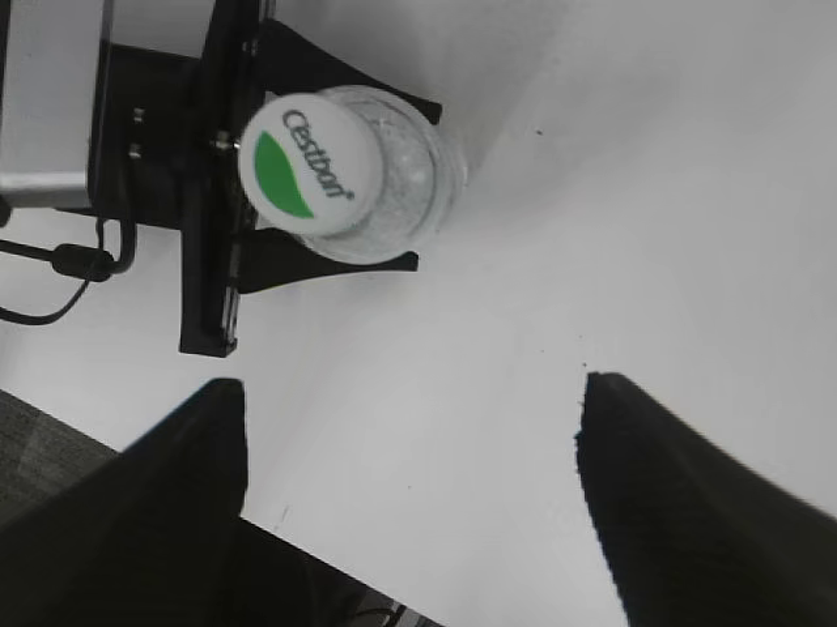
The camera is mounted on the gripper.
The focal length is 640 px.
my fingertips and the cap near column 311, row 162, less than 100 millimetres apart?
[A] No
[B] Yes
B
